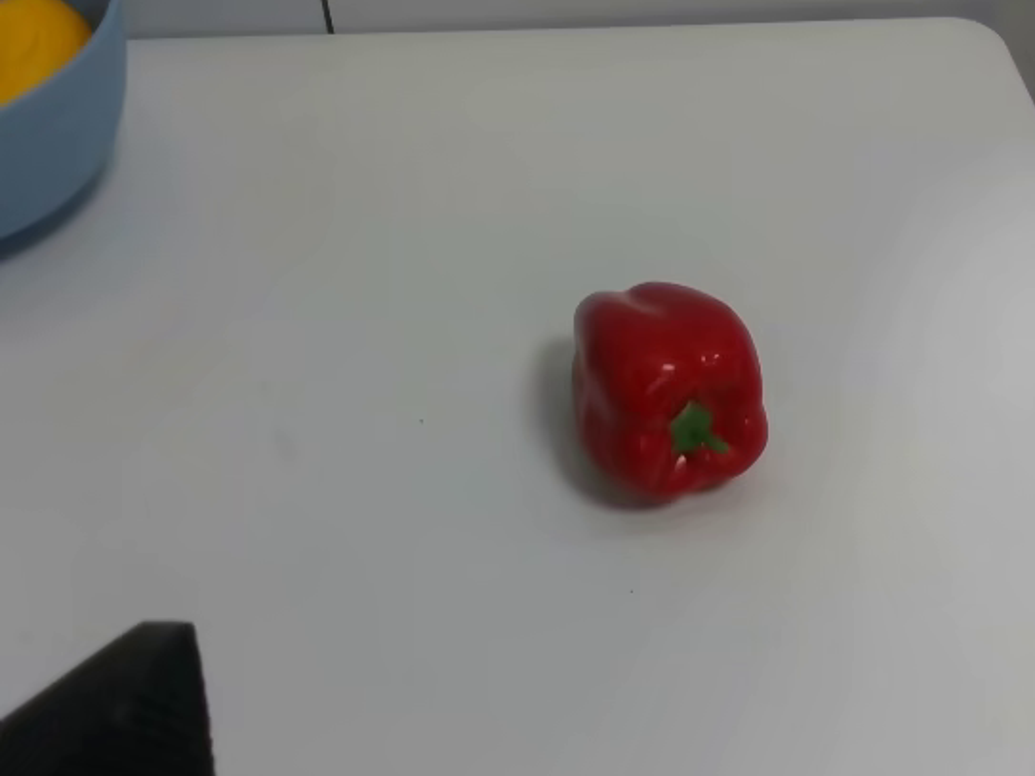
> Would you mind estimating how wide the bell pepper is?
~0.074 metres
> Any idea how far the mango at (35, 35) is from the bell pepper at (668, 389)?
~0.343 metres
> From the camera, how far is the bowl?
~0.478 metres
> depth from camera for the mango
~0.526 metres
